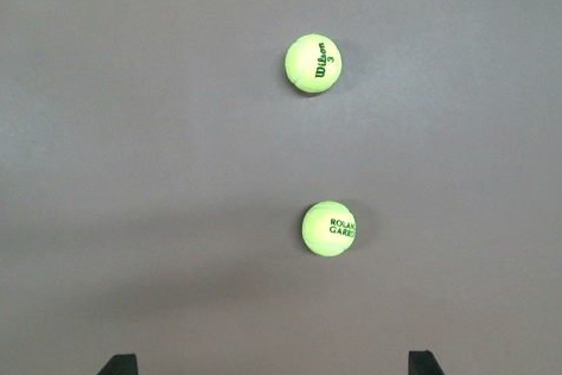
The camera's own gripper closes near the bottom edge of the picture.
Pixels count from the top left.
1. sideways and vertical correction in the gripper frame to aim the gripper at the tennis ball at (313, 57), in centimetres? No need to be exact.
Right 3 centimetres and up 17 centimetres
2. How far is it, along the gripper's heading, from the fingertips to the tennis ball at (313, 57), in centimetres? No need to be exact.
39 centimetres
